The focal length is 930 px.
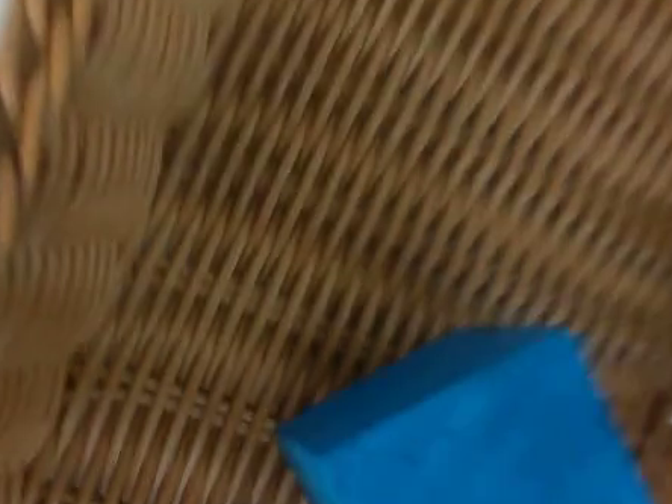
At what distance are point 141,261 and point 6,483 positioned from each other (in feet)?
0.186

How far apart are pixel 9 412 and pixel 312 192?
0.267ft

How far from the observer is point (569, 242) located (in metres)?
0.223

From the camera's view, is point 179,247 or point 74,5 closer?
point 74,5

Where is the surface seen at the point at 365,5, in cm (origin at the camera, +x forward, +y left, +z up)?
(21.6, -0.6, 5.6)

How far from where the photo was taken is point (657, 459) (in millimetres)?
225

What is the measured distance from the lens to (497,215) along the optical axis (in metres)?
0.220

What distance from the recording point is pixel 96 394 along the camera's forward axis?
0.671ft

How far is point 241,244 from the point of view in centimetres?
21.1

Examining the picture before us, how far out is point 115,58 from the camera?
17.5 centimetres

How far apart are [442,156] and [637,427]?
0.268ft

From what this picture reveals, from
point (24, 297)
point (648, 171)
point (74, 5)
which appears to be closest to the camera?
point (74, 5)

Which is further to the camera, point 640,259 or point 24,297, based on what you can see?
point 640,259

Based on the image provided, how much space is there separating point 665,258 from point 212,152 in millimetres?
110

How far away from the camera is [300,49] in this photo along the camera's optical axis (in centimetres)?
21.3

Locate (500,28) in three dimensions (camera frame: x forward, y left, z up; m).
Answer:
(0.221, -0.038, 0.051)

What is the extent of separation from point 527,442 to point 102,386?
0.096 meters

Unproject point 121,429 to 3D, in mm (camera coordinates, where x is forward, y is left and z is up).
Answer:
(206, 48, -40)

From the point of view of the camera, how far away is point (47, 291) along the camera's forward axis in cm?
18.4

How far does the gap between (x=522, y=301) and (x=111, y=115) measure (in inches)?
4.09

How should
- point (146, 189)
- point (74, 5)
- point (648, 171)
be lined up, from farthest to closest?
point (648, 171) > point (146, 189) > point (74, 5)

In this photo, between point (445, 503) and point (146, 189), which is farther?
point (146, 189)

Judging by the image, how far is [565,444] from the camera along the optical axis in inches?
6.41
